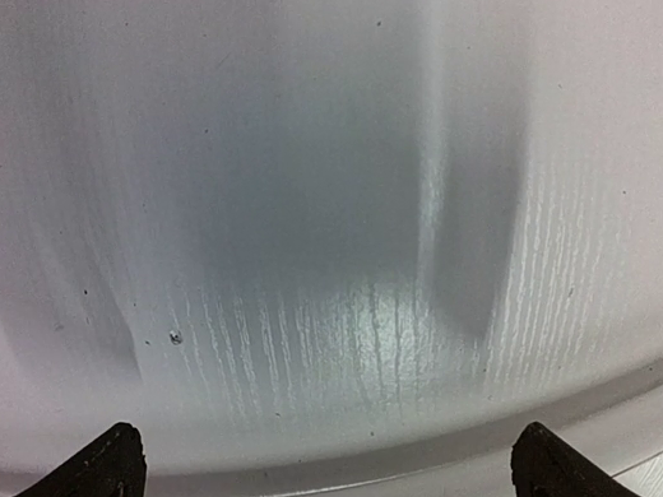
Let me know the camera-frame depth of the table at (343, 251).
about 10.0 cm
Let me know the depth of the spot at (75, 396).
about 11.5 cm
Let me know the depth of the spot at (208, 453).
about 12.7 cm
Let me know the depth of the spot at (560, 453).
about 7.6 cm
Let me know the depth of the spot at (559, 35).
about 8.1 cm
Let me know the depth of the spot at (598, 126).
about 9.1 cm
